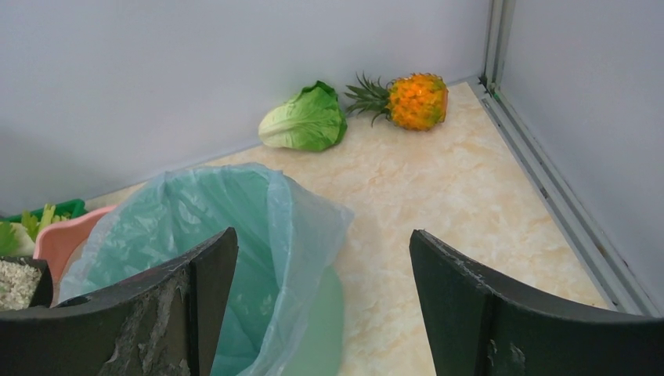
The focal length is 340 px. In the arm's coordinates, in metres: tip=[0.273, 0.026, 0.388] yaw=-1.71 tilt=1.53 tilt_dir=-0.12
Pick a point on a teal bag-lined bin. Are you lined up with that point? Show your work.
Teal bag-lined bin: at (282, 328)
Going straight down, the gripper lands: below the image
Gap right in the image: about -0.067 m
Gap up in the image: about -0.003 m
Image right, in the arm's axes = (cos(yaw), sin(yaw)) = (cos(-1.71), sin(-1.71)) = (-0.139, -0.990)
Image up, in the arm's axes = (-sin(yaw), cos(yaw)) = (0.990, -0.139)
Move = gap right * image right + gap up * image up = -0.067 * (-0.139, -0.990) + (-0.003) * (0.990, -0.139) = (0.006, 0.067) m
Goal = tip + move = (0.273, 0.026) + (0.006, 0.067) = (0.279, 0.093) m
Length of the move = sqrt(0.006^2 + 0.067^2) = 0.067 m
Lined up (within 0.02 m)? 0.067 >= 0.02, so no
